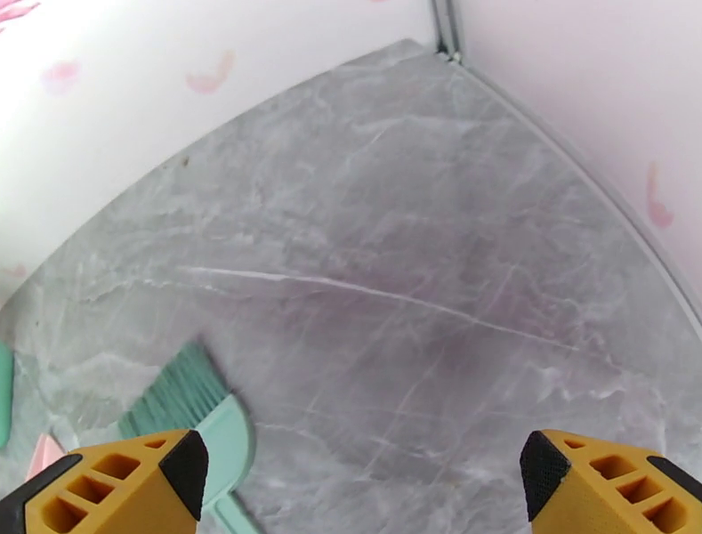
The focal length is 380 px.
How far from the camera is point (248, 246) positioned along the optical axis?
321mm

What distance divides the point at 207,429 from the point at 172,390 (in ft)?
0.165

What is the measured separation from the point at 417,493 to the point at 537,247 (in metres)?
0.181

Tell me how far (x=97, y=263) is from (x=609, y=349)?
1.738 feet

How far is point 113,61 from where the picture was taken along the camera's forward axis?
316 mm

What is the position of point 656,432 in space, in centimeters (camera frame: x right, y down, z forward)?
(18.9, 10.3, 15.1)

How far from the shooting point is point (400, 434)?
8.19 inches

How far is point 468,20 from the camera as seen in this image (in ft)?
1.209

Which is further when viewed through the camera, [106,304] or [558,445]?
[106,304]

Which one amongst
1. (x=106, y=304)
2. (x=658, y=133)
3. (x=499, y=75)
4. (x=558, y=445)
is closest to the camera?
(x=558, y=445)

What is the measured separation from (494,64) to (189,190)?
0.390 m

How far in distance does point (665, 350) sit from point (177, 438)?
0.270m

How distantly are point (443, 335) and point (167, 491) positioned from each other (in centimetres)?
19.4

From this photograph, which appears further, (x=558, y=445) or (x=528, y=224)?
(x=528, y=224)

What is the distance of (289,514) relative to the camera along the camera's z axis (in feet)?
0.649

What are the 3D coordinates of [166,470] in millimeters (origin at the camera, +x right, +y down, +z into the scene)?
(-44, 48, 71)

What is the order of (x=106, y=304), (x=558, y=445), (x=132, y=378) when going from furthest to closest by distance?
1. (x=106, y=304)
2. (x=132, y=378)
3. (x=558, y=445)

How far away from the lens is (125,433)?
260mm

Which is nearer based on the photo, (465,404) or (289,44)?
(465,404)

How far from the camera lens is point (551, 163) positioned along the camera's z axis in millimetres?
273

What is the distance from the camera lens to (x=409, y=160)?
317 millimetres

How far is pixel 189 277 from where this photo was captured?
1.063 feet

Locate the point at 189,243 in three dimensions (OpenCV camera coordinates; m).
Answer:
(-0.161, -0.024, 0.348)
